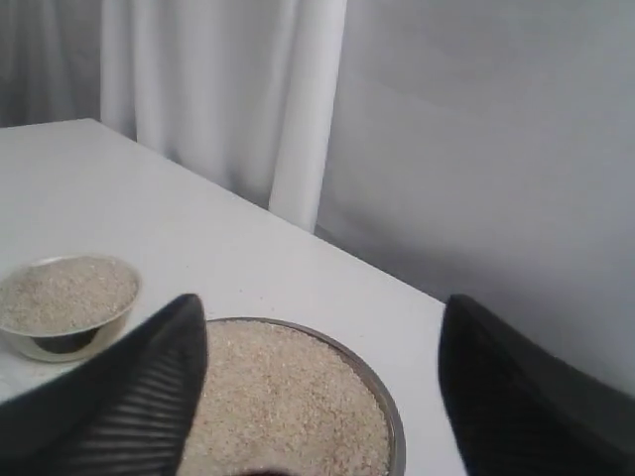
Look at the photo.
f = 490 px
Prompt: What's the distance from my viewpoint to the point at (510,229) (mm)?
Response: 557

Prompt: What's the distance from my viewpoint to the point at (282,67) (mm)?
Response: 678

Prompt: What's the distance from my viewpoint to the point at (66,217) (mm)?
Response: 668

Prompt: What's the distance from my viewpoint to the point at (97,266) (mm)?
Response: 493

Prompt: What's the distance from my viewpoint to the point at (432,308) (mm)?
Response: 581

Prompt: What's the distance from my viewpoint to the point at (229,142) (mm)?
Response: 814

